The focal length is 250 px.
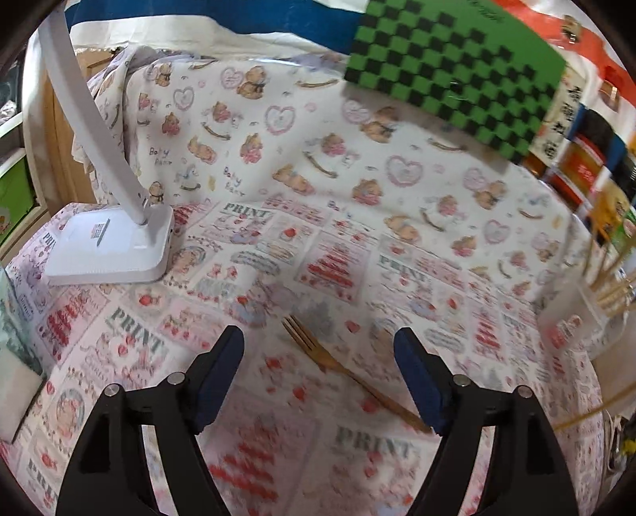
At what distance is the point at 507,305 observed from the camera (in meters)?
0.241

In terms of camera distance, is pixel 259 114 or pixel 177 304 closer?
pixel 177 304

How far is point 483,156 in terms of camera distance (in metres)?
0.173

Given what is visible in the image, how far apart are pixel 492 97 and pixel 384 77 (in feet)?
0.298

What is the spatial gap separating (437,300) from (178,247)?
246 millimetres

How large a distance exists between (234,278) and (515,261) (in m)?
0.321

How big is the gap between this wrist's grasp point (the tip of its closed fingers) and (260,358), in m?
0.042

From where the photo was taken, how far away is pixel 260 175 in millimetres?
244

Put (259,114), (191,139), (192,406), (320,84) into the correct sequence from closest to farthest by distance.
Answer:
(192,406)
(320,84)
(259,114)
(191,139)

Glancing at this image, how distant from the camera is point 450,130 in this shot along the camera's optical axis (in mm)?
169

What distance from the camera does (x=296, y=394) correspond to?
0.423ft

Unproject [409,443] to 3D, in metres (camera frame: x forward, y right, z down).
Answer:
(0.117, 0.059, 0.114)

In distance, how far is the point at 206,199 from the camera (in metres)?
0.286

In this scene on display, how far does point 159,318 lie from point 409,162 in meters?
0.245

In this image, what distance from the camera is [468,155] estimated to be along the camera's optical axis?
17.8 centimetres

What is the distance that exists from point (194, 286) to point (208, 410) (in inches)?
4.69

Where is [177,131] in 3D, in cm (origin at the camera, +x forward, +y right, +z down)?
(23.4, -17.3, -16.6)

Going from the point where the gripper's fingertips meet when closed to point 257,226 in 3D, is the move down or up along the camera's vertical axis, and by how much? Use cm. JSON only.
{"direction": "up", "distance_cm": 7.2}

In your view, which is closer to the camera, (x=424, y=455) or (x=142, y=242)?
(x=424, y=455)

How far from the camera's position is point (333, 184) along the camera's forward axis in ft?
0.789

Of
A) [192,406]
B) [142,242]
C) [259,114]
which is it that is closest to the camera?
[192,406]

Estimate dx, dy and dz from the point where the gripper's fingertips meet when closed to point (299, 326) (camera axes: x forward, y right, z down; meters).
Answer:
(0.032, -0.011, 0.007)

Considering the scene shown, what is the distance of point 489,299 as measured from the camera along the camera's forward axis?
23.9cm

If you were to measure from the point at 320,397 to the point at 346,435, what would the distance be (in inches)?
1.13

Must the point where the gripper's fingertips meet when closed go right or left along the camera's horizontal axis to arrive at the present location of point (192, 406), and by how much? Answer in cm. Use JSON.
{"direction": "left", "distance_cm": 4.0}

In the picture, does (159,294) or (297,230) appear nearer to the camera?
(159,294)

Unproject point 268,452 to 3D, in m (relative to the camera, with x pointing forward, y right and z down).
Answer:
(0.100, -0.026, 0.100)
